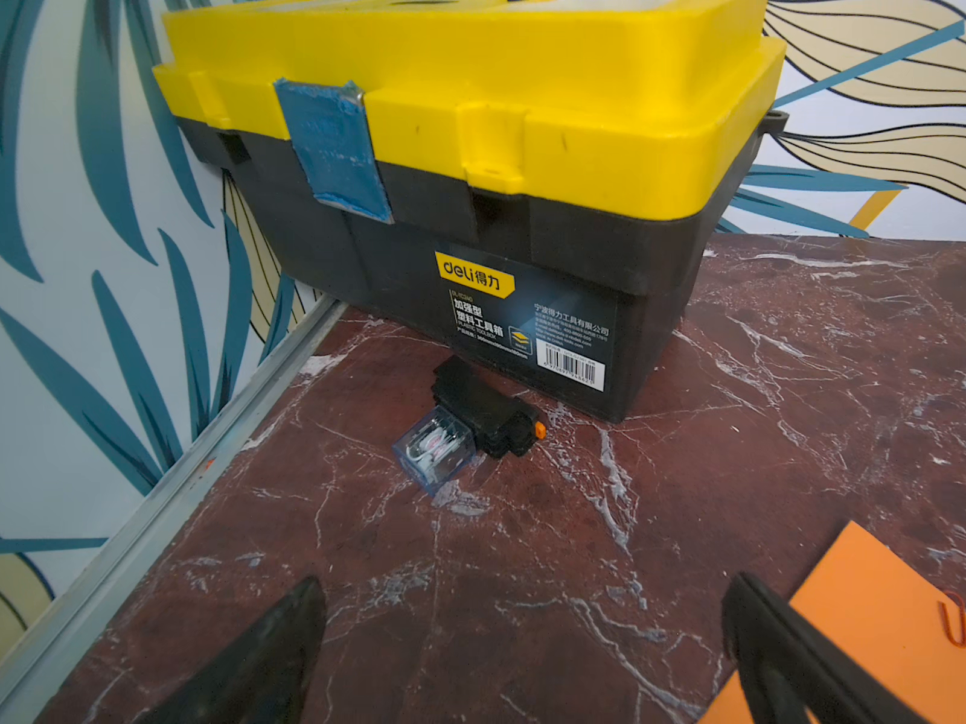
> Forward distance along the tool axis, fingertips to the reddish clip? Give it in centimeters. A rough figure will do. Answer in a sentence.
Looking down the gripper's axis, the fingertips are behind the reddish clip by 5 centimetres.
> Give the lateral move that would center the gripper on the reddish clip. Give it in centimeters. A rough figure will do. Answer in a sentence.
Centering the tool tip on the reddish clip calls for a sideways translation of 18 centimetres to the right.
